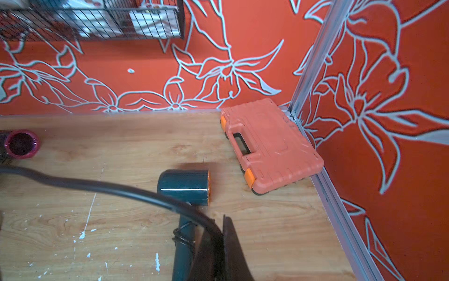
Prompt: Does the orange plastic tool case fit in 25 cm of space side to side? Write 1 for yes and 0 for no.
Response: 1

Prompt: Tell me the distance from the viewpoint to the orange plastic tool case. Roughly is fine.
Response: 39 cm

